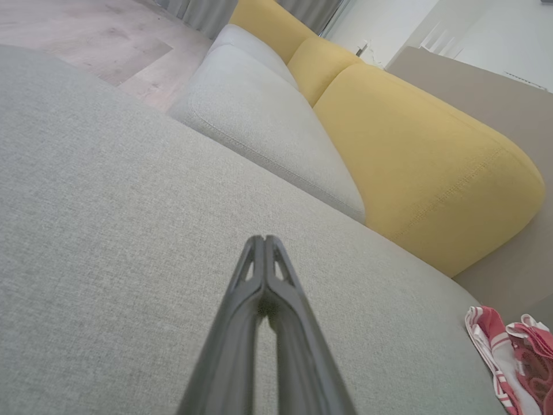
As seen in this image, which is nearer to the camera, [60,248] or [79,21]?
[60,248]

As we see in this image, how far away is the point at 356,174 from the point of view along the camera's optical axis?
975 mm

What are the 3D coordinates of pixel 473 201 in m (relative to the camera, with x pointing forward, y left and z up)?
(0.676, -0.462, 0.014)

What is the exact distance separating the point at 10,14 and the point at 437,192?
1709 mm

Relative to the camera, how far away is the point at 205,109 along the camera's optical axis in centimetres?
60.5

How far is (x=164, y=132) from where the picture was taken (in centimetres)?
36.0

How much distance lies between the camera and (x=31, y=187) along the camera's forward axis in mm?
189

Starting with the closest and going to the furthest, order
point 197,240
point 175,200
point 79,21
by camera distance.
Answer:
point 197,240
point 175,200
point 79,21

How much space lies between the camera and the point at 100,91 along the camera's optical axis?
35.1 centimetres

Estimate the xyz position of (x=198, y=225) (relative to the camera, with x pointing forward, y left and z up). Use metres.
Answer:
(0.257, 0.072, -0.017)

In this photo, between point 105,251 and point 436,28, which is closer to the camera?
point 105,251

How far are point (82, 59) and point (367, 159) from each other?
1236 mm

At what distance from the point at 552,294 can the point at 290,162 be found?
0.702m

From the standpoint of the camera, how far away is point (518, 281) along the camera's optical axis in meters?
0.735

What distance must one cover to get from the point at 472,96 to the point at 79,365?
143.3 cm

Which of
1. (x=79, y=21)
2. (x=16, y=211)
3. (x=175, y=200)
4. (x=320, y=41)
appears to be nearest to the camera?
(x=16, y=211)

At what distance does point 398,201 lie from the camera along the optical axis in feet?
2.522

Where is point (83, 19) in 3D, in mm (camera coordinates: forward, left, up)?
(1482, 1056, 1033)

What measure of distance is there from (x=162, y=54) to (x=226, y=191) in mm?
1925

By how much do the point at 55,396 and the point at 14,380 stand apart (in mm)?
20

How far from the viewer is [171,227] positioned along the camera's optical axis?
23.7 cm

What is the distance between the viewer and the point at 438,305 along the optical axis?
449 millimetres

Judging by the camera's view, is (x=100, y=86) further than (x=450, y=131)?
No
